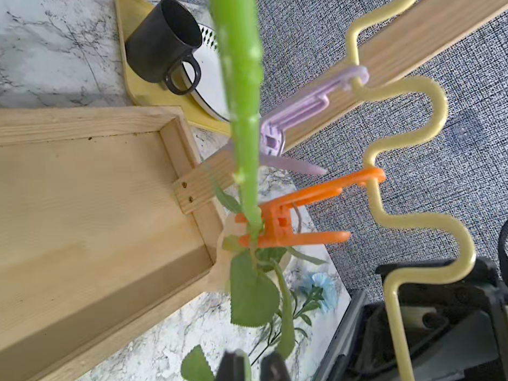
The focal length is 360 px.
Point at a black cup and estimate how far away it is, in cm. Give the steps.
Position in the image: (163, 42)
Opposite edges: (146, 80), (196, 21)
Size in the image = √((196 - 146)² + (80 - 21)²) = 77 px
Physical size ≈ 11.4 cm
Distance from the camera = focal length × physical size / size in the image = 360 × 11.4 / 77 = 53.3 cm
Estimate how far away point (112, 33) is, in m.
0.560
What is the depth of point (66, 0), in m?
0.513
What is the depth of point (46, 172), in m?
0.393
